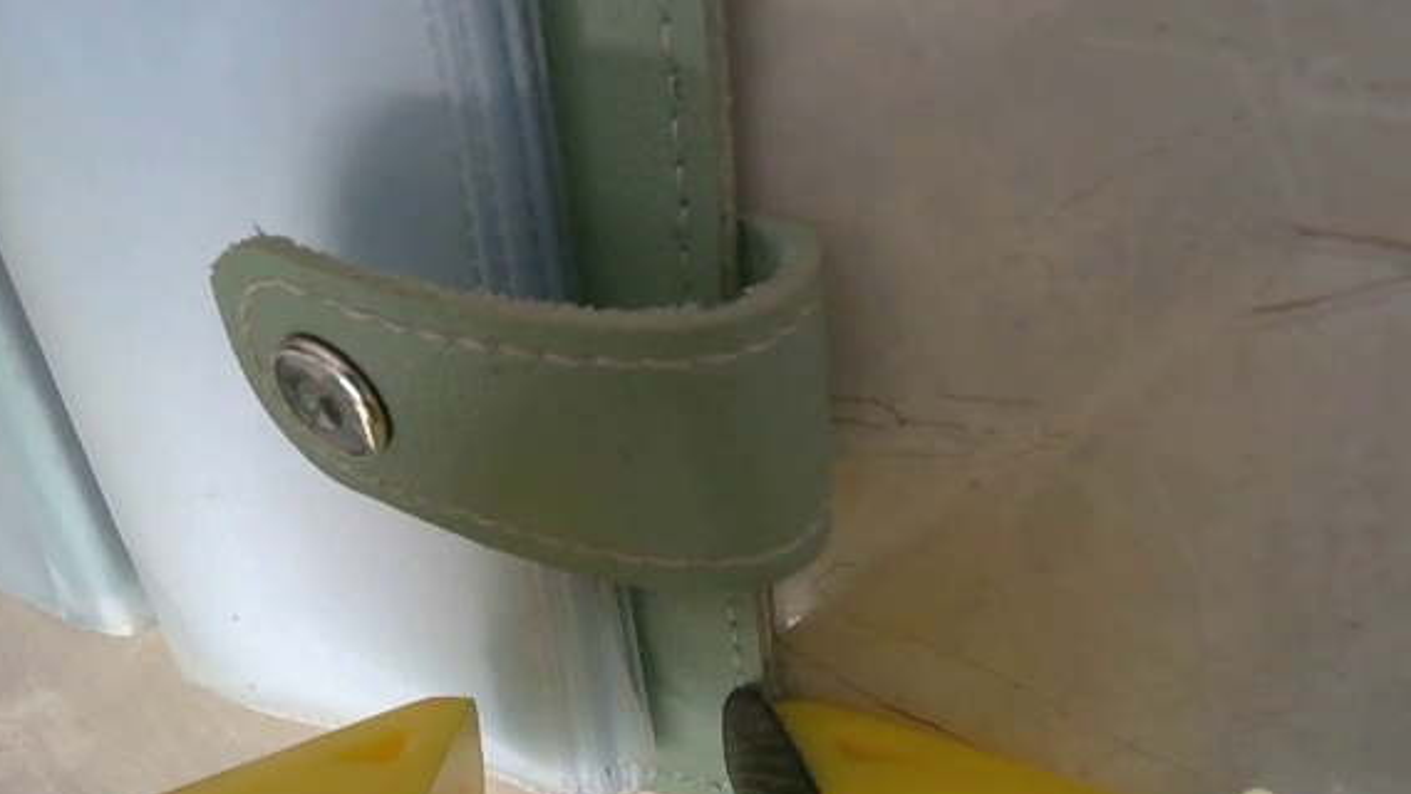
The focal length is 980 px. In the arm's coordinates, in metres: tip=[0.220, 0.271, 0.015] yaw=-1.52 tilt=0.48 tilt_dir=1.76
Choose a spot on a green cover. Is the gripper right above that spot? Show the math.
Green cover: pixel (613, 53)
Going straight down, the gripper lands at: (621, 745)
Error right in the picture ≈ 0.002 m
Error up in the picture ≈ 0.065 m
Picture right, in the arm's axes = (cos(yaw), sin(yaw)) = (cos(-1.52), sin(-1.52)) = (0.051, -0.999)
Picture up, in the arm's axes = (-sin(yaw), cos(yaw)) = (0.999, 0.051)
Move = error right · picture right + error up · picture up = 0.002 · (0.051, -0.999) + 0.065 · (0.999, 0.051) = (0.065, 0.001) m
Goal = tip + move = (0.220, 0.271) + (0.065, 0.001) = (0.285, 0.272) m
Length of the move = √(0.065² + 0.001²) = 0.065 m
Lined up (within 0.02 m)? 0.065 ≥ 0.02, so no
